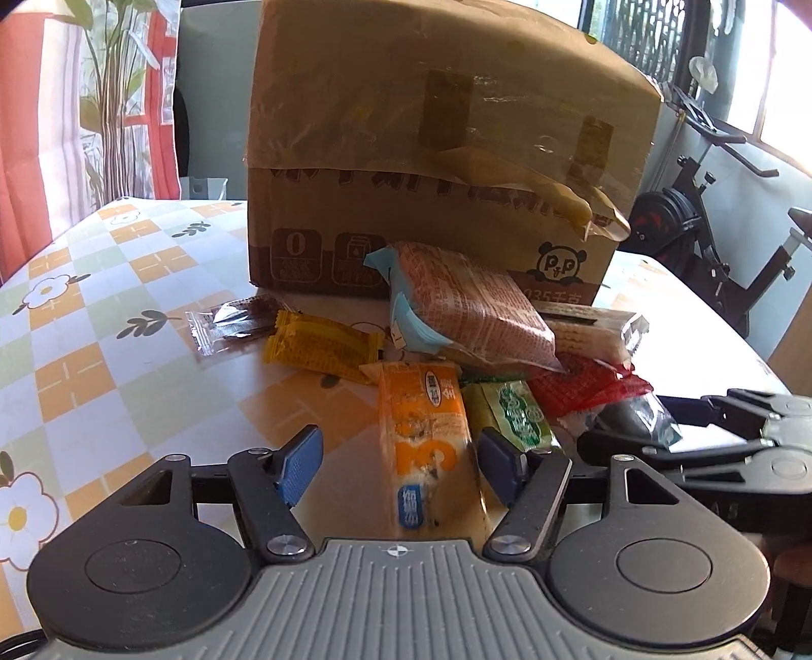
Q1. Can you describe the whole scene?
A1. Several colourful wrapped packets lie on a table with a checked, floral covering, with a large cardboard box behind them. A gripper fills the bottom of the view, and another black mechanical part reaches in from the right. In the background are an exercise bike, bright windows and a curtain with a plant design.

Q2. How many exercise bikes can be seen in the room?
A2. Just one.

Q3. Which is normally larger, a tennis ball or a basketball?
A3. A basketball is normally larger than a tennis ball.

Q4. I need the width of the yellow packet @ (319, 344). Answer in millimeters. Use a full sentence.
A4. The yellow packet @ (319, 344) is roughly 33 mm across.

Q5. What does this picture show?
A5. It shows a black and grey gripper in front of a group of wrapped snack packets and a cardboard box on a patterned table.

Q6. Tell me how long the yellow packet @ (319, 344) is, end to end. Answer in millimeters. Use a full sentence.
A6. Judging from the image, the yellow packet @ (319, 344) is about 65 mm long.

